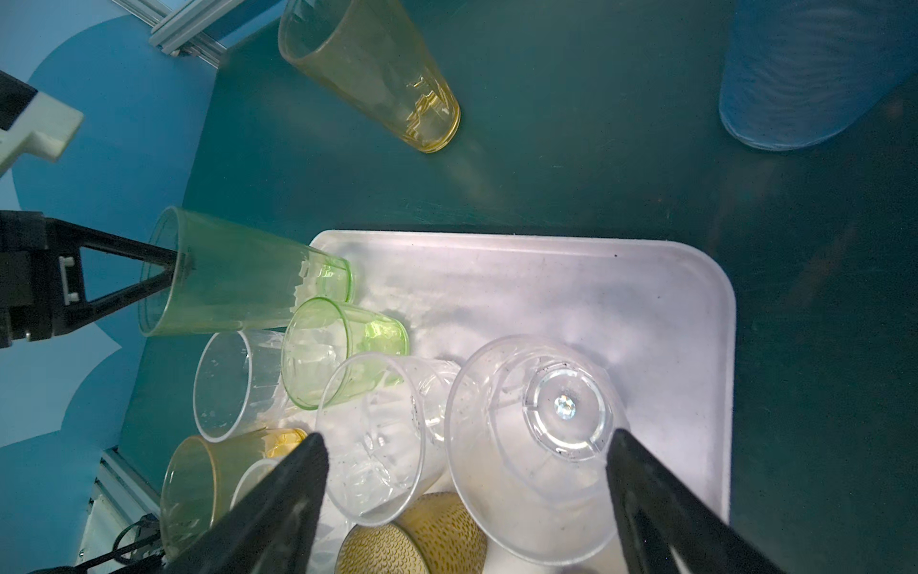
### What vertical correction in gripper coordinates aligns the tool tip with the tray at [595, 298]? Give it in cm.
2.5 cm down

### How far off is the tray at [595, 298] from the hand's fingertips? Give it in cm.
about 16.0 cm

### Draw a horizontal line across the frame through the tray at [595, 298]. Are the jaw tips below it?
yes

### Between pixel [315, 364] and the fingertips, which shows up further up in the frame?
pixel [315, 364]

